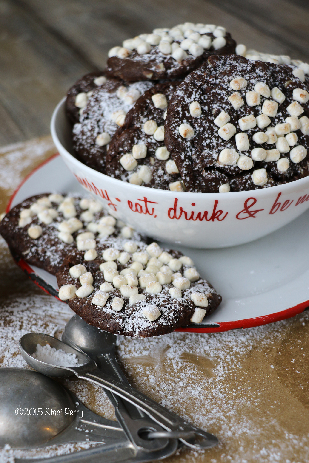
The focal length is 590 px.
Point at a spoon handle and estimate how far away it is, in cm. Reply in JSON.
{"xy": [152, 409], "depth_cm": 24.5}
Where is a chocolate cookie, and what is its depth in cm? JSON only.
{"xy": [135, 289], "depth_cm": 27.4}
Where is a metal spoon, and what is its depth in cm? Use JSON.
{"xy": [114, 387], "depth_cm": 25.3}
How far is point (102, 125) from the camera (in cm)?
31.3
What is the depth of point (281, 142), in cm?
27.6
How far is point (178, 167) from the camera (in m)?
0.276
